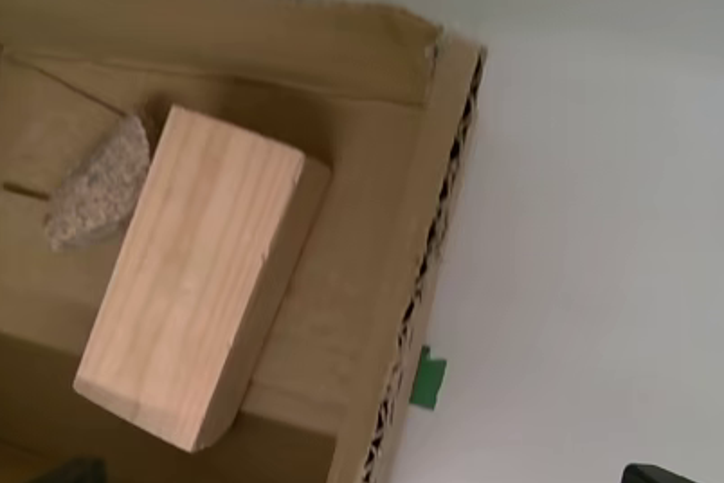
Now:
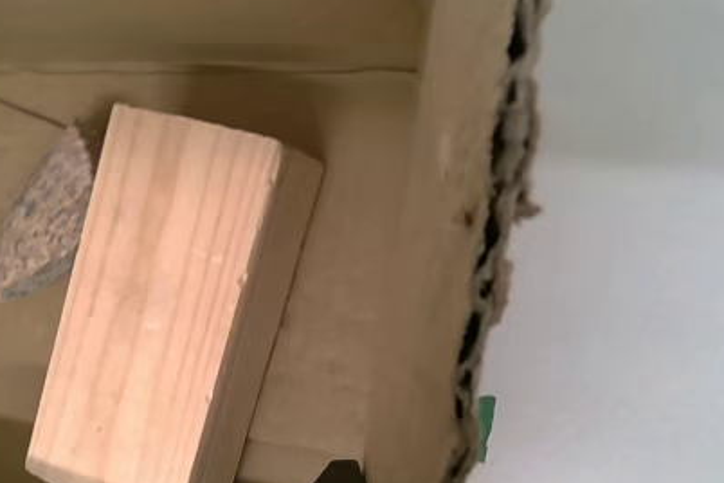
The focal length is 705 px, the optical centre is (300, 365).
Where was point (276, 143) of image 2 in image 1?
[300, 153]
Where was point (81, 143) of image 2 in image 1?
[143, 131]
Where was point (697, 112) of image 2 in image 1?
[616, 164]
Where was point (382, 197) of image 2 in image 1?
[375, 201]
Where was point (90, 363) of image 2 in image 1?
[136, 309]
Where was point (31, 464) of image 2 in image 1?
[78, 384]
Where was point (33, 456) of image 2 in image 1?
[80, 379]
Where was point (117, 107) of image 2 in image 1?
[175, 108]
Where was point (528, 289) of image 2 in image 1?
[479, 284]
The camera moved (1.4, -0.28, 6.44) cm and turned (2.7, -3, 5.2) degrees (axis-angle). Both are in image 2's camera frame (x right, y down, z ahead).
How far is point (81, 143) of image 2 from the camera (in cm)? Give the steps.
Match in image 1: (143, 131)
Lens distortion: small
Corrected for the turn = (143, 131) rotated by (-2.7, 3, -5.2) degrees = (165, 183)
Disparity in x = 165 - 81 = 84 px
Pixels from centre = 165 - 300 = -135 px
Depth = (focal length × move right - pixels from centre × move ahead) / disparity = (705 × 1.4 - (-135) × 6.44) / 84 = (987 - (-869.4)) / 84 = 1856.4 / 84 = 22.1 cm
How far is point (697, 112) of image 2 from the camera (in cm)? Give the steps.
Match in image 1: (616, 164)
Lens distortion: small
Corrected for the turn = (616, 164) rotated by (-2.7, 3, -5.2) degrees = (638, 165)
Disparity in x = 638 - 697 = -59 px
Pixels from centre = 638 - 300 = 338 px
Depth = (focal length × move right - pixels from centre × move ahead) / disparity = (705 × 1.4 - 338 × 6.44) / (-59) = (987 - 2176.72) / (-59) = -1189.72 / (-59) = 20.2 cm
